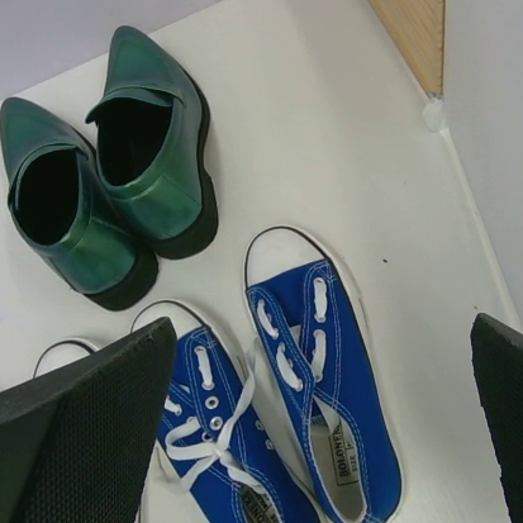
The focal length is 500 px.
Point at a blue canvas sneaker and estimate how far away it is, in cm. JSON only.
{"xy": [305, 305], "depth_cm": 38.9}
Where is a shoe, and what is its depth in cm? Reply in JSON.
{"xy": [46, 148], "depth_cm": 45.1}
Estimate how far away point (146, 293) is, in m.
0.476
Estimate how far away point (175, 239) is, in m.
0.458
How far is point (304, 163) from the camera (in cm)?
50.3
